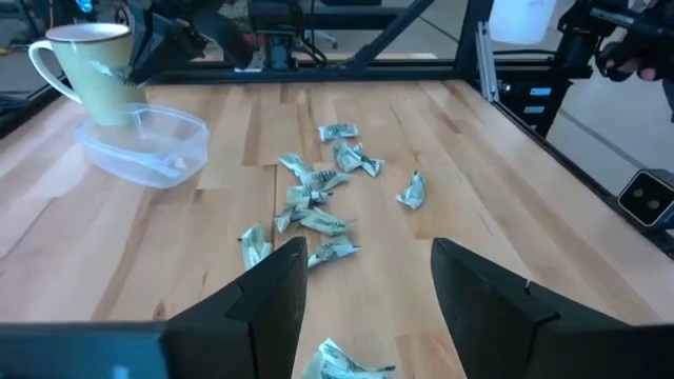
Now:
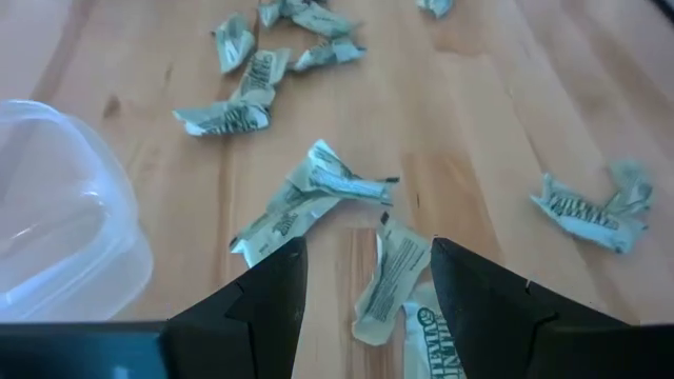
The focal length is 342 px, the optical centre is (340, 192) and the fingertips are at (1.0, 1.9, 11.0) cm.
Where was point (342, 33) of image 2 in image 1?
[340, 232]
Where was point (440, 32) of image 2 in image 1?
[417, 221]
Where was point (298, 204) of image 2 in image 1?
out of view
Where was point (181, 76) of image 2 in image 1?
[213, 280]
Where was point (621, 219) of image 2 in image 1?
out of view
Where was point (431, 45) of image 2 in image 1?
[410, 234]
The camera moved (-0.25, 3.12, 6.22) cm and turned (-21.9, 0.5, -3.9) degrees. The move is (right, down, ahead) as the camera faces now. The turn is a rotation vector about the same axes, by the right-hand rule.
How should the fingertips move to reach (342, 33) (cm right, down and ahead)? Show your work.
Match in image 1: (340, 232)
Lens distortion: small
With the camera's turn undone = (340, 232) rotated by (21.9, -0.5, 3.9) degrees = (339, 99)
Shift in y = 99 - 33 = 66 px
Pixels from centre = 99 - 192 = -93 px
Depth = (focal length × move down - pixels from centre × move ahead) / shift = (342 × 3.12 - (-93) × 6.22) / 66 = (1067.04 - (-578.46)) / 66 = 1645.5 / 66 = 24.9 cm
Right of the camera ≈ 0.2 cm
Down from the camera ≈ -11.8 cm
Offset = (right, down, depth) - fingertips = (0.2, -11.8, 24.9) - (1.0, 1.9, 11.0) = (-0.8, -13.7, 13.9) cm
Between the fingers? no
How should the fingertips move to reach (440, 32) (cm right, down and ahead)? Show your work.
Match in image 1: (417, 221)
Lens distortion: small
With the camera's turn undone = (417, 221) rotated by (21.9, -0.5, 3.9) degrees = (419, 93)
Shift in y = 93 - 32 = 61 px
Pixels from centre = 93 - 192 = -99 px
Depth = (focal length × move down - pixels from centre × move ahead) / shift = (342 × 3.12 - (-99) × 6.22) / 61 = (1067.04 - (-615.78)) / 61 = 1682.82 / 61 = 27.6 cm
Right of the camera ≈ 8.2 cm
Down from the camera ≈ -13.1 cm
Offset = (right, down, depth) - fingertips = (8.2, -13.1, 27.6) - (1.0, 1.9, 11.0) = (7.2, -15.0, 16.6) cm
Between the fingers? no
